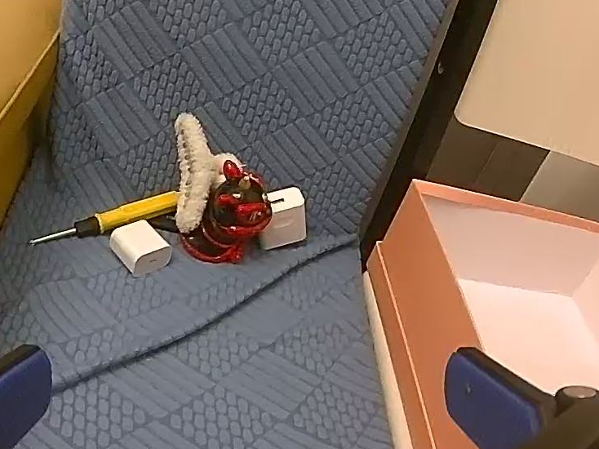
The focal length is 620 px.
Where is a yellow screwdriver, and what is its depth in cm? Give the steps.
Pixel: (158, 204)
Edge pixels: (30, 243), (178, 200)
Size in pixels = √((178 - 30)² + (243 - 200)²) = 154 px
Physical size ≈ 15.6 cm
Depth = focal length · physical size / size in pixels = 620 · 15.6 / 154 = 62.8 cm
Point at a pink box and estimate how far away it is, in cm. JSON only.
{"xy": [557, 296], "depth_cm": 70.0}
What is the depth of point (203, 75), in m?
0.617
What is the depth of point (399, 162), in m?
0.637
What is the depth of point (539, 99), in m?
0.587
